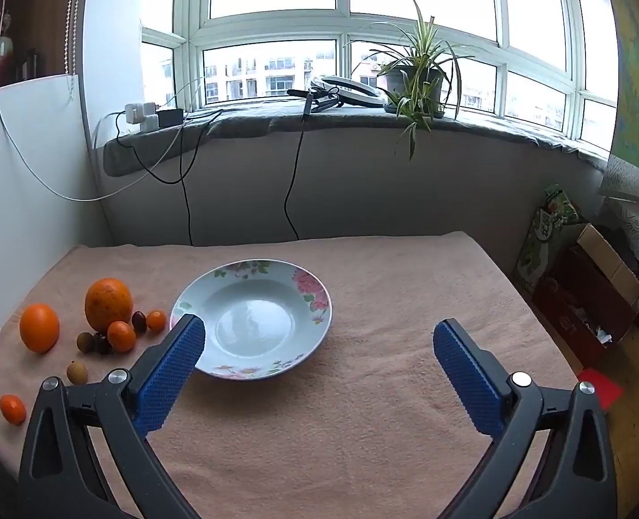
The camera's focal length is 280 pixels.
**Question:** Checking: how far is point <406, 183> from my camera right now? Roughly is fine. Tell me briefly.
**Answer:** In this image, the depth of point <406, 183> is roughly 22 inches.

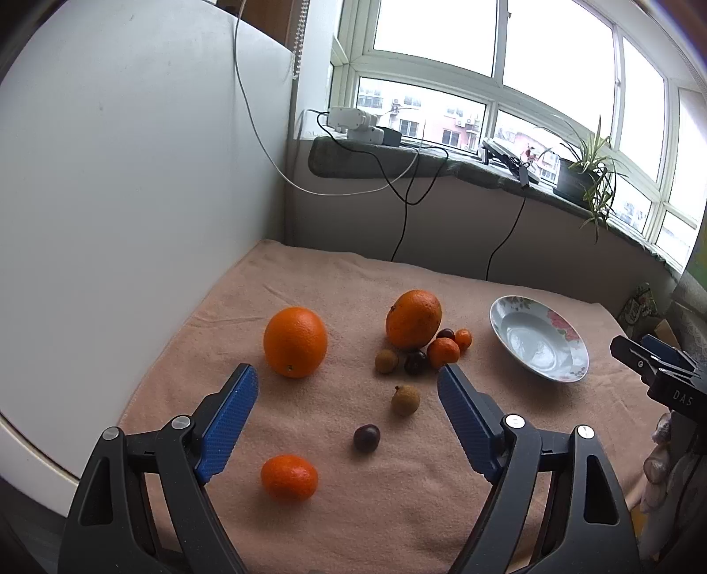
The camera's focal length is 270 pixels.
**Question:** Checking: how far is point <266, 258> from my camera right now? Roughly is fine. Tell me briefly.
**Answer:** In this image, the depth of point <266, 258> is roughly 17 inches.

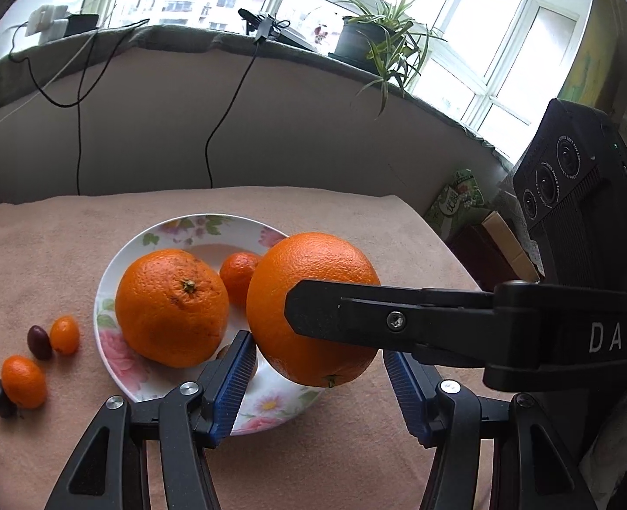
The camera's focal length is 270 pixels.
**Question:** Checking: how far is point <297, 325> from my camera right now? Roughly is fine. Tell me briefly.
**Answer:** In this image, the depth of point <297, 325> is roughly 3 inches.

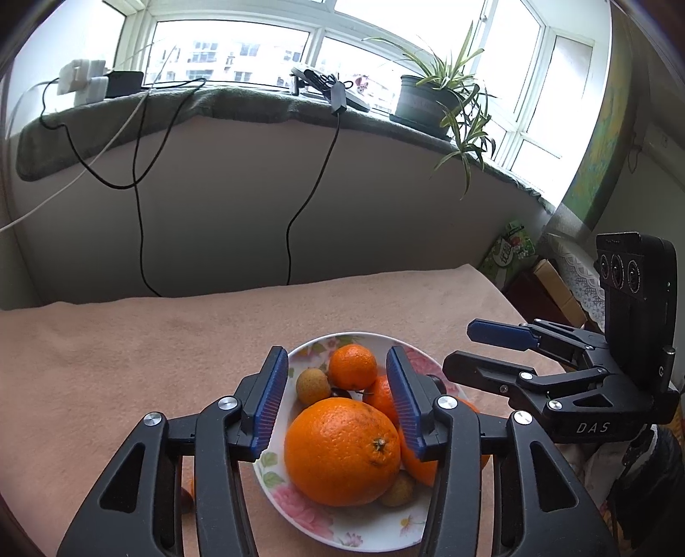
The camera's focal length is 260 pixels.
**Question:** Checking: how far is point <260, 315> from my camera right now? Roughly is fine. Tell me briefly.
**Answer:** In this image, the depth of point <260, 315> is roughly 10 inches.

